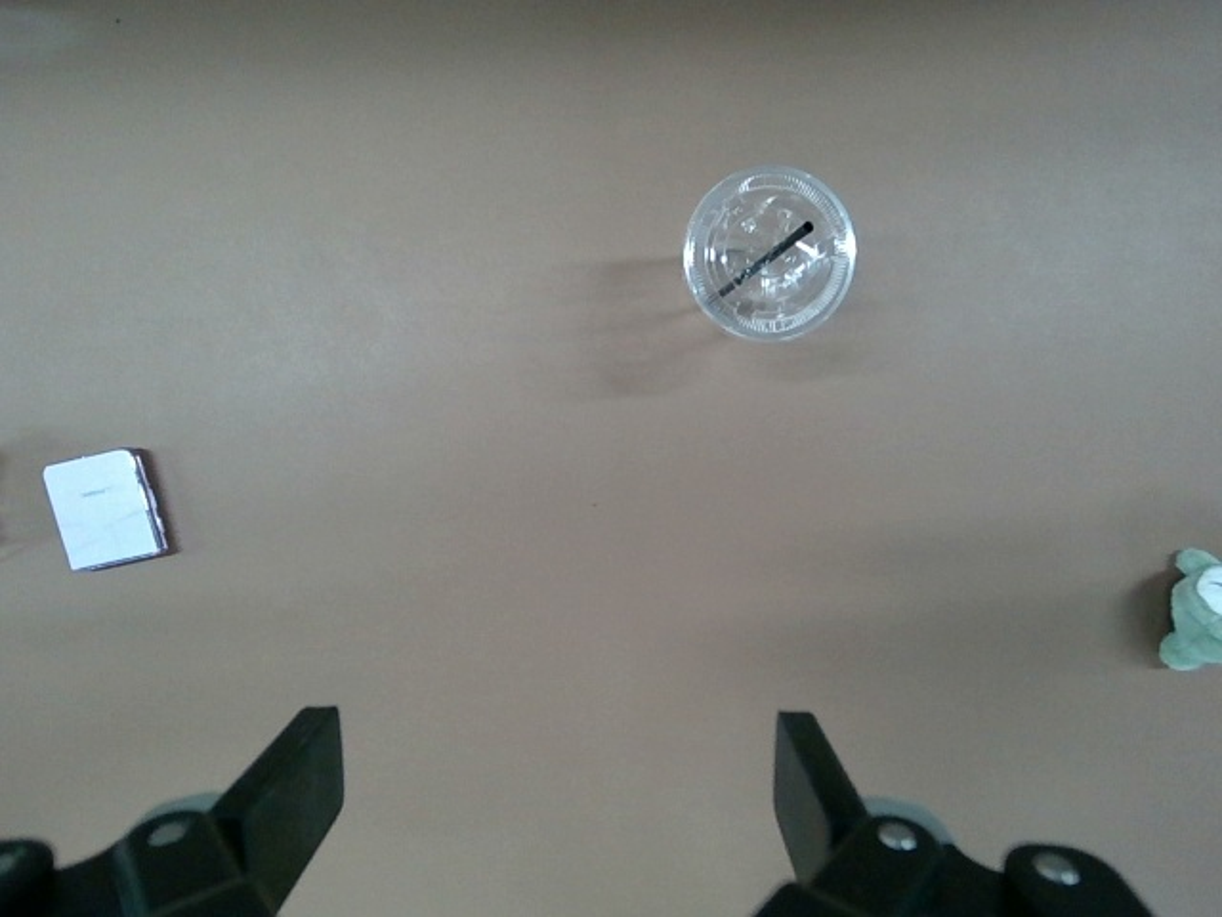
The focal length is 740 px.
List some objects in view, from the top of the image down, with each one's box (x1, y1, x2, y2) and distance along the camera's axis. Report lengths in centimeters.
clear plastic cup: [684, 166, 857, 342]; 42.1 cm
white square box: [44, 449, 168, 571]; 56.8 cm

